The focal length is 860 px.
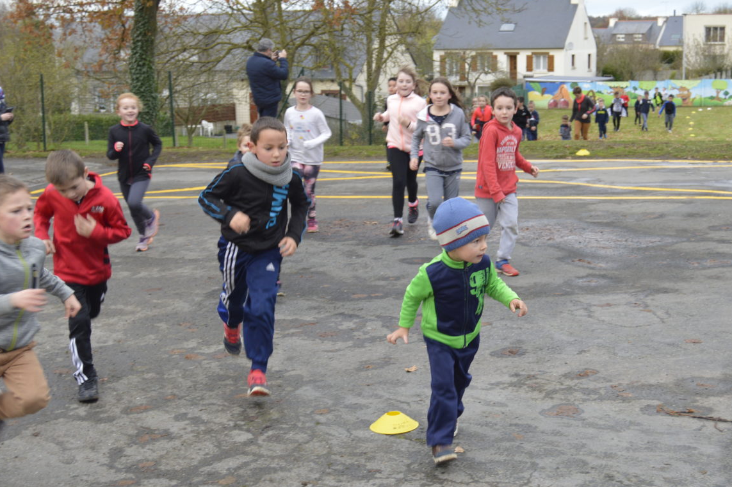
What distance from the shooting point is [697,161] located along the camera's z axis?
17199 millimetres

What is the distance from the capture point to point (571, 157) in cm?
1900

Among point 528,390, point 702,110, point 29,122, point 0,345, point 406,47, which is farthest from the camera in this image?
point 702,110

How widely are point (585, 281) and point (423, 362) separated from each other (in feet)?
8.59

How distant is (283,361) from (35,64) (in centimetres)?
2378

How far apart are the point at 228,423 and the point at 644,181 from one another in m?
11.0

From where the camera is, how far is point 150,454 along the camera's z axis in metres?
4.57

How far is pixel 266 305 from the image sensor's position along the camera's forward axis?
17.5 ft

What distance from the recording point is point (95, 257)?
560cm

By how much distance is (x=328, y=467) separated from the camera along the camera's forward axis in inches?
169

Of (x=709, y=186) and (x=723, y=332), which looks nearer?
(x=723, y=332)

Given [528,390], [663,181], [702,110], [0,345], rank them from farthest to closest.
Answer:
[702,110] > [663,181] > [528,390] > [0,345]

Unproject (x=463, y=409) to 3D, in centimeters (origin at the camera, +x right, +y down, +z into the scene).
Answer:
(53, 90, 463)

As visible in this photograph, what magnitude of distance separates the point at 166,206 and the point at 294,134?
4000mm

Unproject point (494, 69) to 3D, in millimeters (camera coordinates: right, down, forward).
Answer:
(9369, -12654, 61914)

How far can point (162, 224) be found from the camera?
1187cm

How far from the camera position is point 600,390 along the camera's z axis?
5148 mm

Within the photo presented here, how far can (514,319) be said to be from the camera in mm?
6790

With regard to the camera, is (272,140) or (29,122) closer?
(272,140)

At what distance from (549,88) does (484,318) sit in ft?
202

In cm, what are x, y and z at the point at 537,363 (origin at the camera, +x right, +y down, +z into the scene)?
(115, 81, 571)

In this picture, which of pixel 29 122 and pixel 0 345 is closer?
pixel 0 345

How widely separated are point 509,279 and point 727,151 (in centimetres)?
1198
